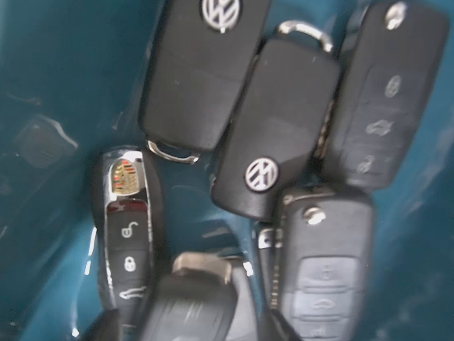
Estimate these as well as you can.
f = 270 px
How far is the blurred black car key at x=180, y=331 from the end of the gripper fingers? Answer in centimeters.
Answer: 0.6 centimeters
